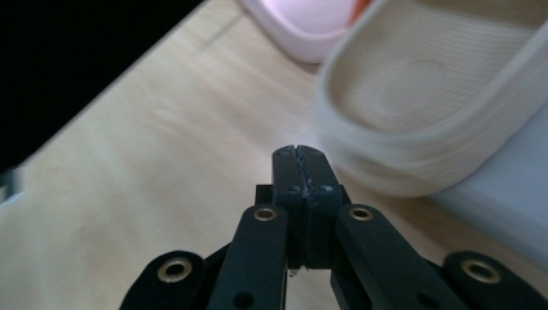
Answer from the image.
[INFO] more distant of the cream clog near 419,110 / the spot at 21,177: the spot at 21,177
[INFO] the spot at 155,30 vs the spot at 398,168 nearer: the spot at 398,168
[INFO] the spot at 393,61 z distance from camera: 14.9 cm
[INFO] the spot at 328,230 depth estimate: 8.1 cm
